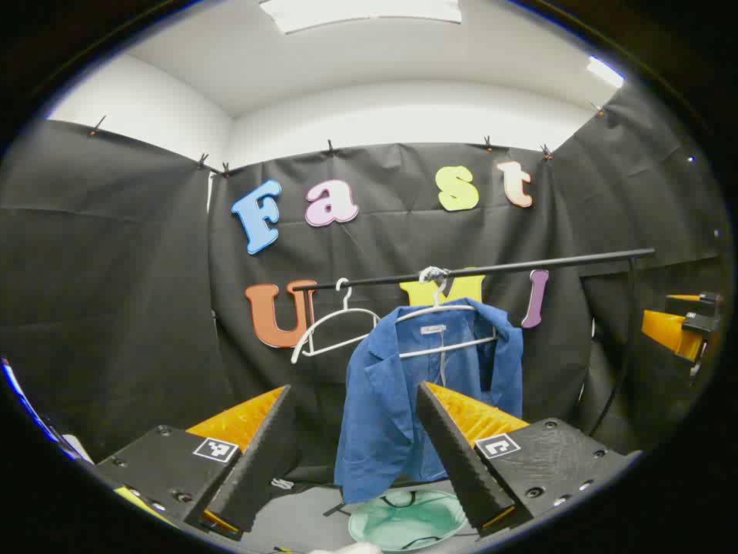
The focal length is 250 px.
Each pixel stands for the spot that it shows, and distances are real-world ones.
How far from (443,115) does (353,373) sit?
1.89 m

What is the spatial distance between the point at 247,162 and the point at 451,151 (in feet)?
3.24

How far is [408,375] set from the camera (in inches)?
18.21

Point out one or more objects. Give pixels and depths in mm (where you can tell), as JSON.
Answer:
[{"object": "black rail", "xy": [518, 267]}, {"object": "white hanger", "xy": [439, 308]}, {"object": "pale green hamper", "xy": [407, 519]}, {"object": "blue jacket", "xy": [396, 400], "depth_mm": 412}]

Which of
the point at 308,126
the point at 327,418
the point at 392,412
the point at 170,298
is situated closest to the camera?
the point at 392,412

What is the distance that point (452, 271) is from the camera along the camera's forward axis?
462 mm

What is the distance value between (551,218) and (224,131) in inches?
90.91

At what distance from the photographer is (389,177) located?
3.180 ft

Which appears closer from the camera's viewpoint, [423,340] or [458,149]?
[423,340]

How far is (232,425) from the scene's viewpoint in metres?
0.09

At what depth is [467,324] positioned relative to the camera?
47.7 cm

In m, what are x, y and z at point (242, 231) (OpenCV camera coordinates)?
(-0.545, -0.228, 0.948)

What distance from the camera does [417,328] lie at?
18.83 inches

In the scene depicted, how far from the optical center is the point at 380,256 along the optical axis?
0.94 m

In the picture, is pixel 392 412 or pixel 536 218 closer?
pixel 392 412

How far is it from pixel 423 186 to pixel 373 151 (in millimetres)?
296

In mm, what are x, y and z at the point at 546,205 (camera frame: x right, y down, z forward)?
(807, -366, 852)

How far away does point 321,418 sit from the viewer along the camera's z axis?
0.87m
